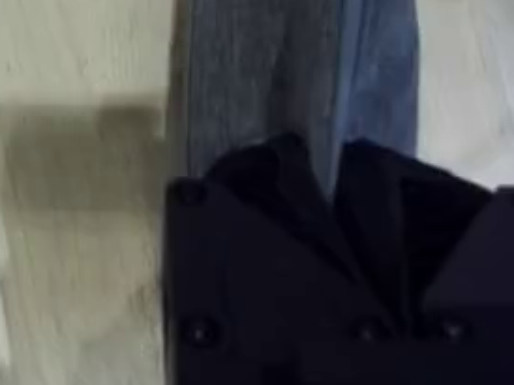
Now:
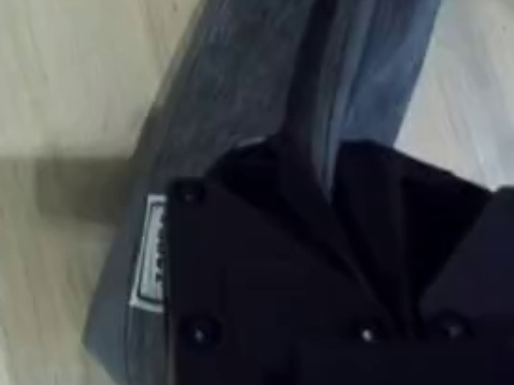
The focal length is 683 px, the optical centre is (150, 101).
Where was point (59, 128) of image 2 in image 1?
[84, 36]
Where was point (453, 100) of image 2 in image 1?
[484, 33]
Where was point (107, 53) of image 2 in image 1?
out of view
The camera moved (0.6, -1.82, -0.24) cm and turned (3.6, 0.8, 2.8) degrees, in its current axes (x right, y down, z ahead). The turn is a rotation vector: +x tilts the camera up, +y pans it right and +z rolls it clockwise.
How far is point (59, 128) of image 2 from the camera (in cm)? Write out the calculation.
In image 1: (84, 36)
Lens distortion: small
Without the rotation = (84, 36) rotated by (-3.6, -0.8, -2.8) degrees = (73, 83)
Shift in y = 83 - 128 = -45 px
Pixels from centre = 83 - 101 = -18 px
Depth = (focal length * move down - pixels from centre * move ahead) / shift = (683 * (-1.82) - (-18) * (-0.24)) / (-45) = (-1243.06 - 4.32) / (-45) = -1247.38 / (-45) = 27.7 cm
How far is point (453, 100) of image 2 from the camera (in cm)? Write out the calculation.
In image 1: (484, 33)
Lens distortion: small
Without the rotation = (484, 33) rotated by (-3.6, -0.8, -2.8) degrees = (468, 61)
Shift in y = 61 - 100 = -39 px
Pixels from centre = 61 - 101 = -40 px
Depth = (focal length * move down - pixels from centre * move ahead) / shift = (683 * (-1.82) - (-40) * (-0.24)) / (-39) = (-1243.06 - 9.6) / (-39) = -1252.66 / (-39) = 32.1 cm
